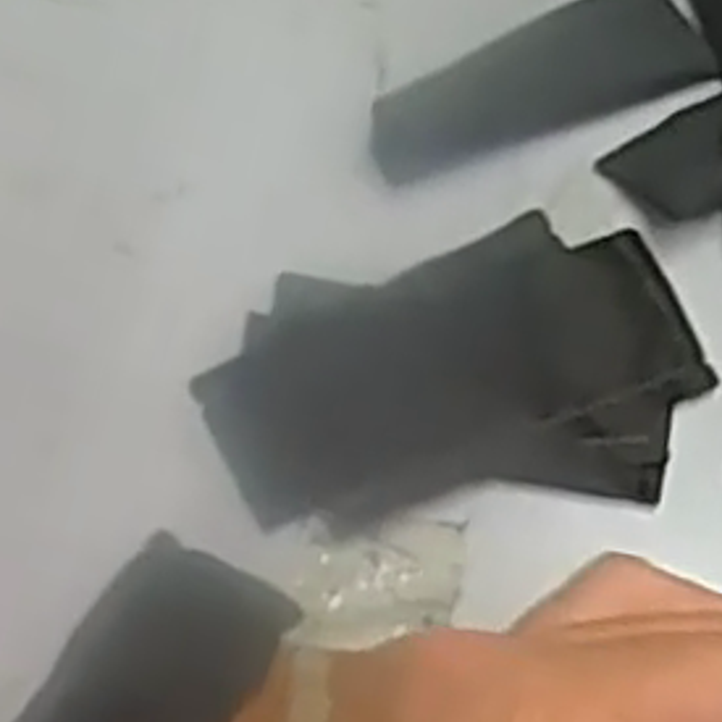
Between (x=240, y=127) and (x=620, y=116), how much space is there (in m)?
0.116

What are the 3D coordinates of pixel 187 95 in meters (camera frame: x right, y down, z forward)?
(-0.053, -0.082, 0.518)

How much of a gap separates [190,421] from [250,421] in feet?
0.056

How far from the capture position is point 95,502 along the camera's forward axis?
1.491ft

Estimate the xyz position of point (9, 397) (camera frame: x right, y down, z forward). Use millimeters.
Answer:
(-100, 11, 471)

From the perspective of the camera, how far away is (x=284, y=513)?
1.482ft

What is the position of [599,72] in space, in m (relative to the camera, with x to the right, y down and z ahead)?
(0.074, -0.088, 0.509)

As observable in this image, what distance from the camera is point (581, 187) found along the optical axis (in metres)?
0.492

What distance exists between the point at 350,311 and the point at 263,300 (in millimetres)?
25

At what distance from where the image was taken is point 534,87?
51.0cm

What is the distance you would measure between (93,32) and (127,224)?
74 mm

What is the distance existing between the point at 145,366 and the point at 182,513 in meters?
0.047

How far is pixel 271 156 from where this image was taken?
505 mm

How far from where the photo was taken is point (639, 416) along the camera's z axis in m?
0.457

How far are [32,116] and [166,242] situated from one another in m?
0.066

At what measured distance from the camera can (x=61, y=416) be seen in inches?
18.45

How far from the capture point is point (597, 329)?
0.469 m

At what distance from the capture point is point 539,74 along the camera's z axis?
1.677 feet
